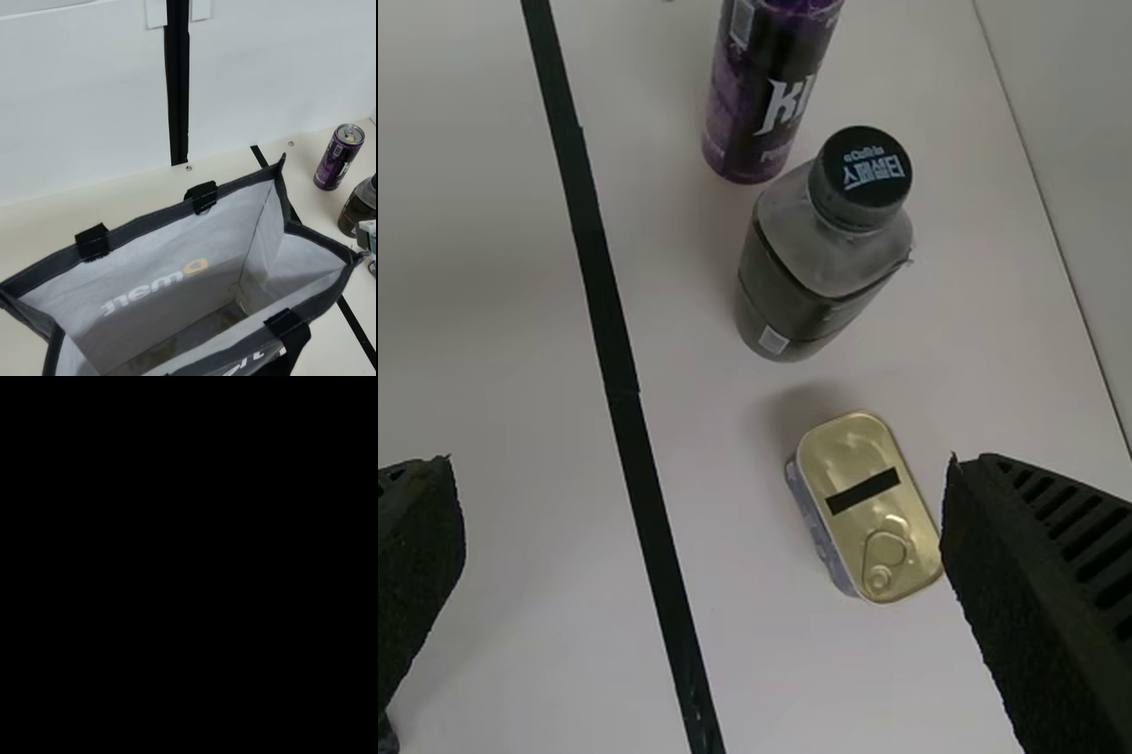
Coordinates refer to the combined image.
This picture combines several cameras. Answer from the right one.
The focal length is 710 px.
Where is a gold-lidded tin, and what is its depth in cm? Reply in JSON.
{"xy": [870, 508], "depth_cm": 37.7}
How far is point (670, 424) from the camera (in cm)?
41.6
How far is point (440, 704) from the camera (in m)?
0.364
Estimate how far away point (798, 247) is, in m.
0.315
